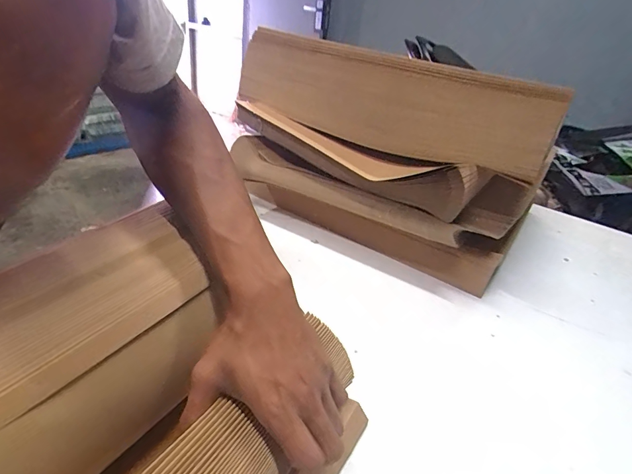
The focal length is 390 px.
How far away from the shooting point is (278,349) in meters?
0.293

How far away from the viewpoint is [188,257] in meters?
0.347

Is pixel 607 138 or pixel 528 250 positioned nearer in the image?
pixel 528 250

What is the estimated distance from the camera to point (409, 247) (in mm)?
648

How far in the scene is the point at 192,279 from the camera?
331 millimetres

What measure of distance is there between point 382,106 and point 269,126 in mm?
189

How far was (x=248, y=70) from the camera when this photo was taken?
0.688m

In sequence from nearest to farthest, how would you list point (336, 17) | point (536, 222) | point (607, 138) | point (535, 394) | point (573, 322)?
point (535, 394) → point (573, 322) → point (536, 222) → point (607, 138) → point (336, 17)

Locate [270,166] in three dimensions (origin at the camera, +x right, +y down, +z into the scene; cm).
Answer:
(-7.7, -12.0, 66.0)

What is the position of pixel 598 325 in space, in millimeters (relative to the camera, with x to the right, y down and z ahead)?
(406, 127, 557)

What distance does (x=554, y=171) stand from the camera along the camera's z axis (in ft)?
5.194

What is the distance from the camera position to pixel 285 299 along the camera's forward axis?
0.317 meters

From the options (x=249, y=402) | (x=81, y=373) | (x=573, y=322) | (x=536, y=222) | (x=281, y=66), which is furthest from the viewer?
(x=536, y=222)

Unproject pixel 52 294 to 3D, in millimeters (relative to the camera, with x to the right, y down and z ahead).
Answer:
(-191, 41, 281)

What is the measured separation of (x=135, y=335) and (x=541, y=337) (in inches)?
20.11

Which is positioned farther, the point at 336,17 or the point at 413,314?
the point at 336,17

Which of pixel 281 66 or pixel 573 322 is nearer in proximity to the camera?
pixel 573 322

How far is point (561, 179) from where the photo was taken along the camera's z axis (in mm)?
1577

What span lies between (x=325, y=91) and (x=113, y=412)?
531 millimetres

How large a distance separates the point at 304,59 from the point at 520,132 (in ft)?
1.159

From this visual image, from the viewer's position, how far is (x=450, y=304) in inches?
22.29

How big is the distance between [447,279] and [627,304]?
0.273m

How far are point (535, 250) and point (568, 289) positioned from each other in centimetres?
10.4
